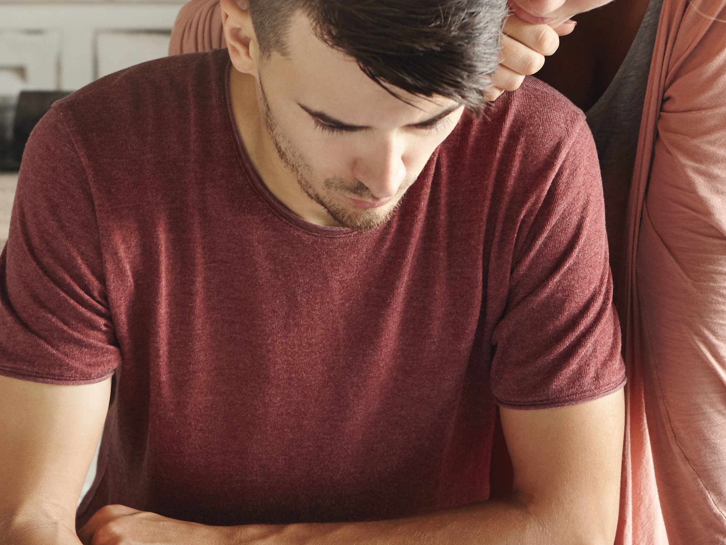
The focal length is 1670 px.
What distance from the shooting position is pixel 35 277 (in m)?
1.24

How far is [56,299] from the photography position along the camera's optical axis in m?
1.24

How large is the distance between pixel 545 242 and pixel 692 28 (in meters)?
0.22

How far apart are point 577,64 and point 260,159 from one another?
15.0 inches

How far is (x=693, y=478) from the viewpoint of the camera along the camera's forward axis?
1.33m

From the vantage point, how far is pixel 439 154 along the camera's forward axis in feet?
4.17

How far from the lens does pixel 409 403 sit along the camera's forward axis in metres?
1.33

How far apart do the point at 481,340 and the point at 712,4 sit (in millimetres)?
320

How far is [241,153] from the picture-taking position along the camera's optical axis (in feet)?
4.15

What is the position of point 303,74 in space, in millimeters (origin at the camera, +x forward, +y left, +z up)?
(1121, 39, 130)

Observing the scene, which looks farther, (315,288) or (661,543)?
(661,543)

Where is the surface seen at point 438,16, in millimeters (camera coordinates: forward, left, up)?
(1059, -48, 160)

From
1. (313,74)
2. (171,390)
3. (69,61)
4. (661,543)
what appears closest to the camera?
(313,74)

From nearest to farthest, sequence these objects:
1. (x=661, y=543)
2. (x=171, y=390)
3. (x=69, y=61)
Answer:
(x=171, y=390) < (x=661, y=543) < (x=69, y=61)

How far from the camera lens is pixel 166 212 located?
126 cm

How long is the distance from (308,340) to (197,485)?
16 cm

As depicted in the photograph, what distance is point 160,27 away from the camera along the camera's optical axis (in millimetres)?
3232

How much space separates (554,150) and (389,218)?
0.45 ft

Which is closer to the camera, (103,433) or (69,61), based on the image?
(103,433)

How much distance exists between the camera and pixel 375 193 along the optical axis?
1162 millimetres

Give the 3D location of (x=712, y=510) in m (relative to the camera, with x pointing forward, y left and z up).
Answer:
(1.32, -0.28, -0.19)

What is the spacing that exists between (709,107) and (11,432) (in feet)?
1.95
